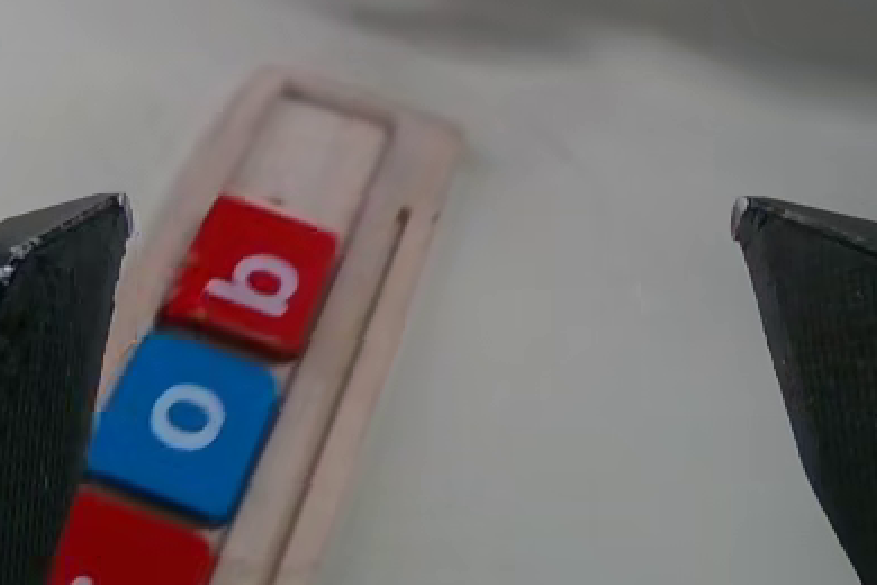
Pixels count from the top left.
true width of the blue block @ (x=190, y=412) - 3.2cm
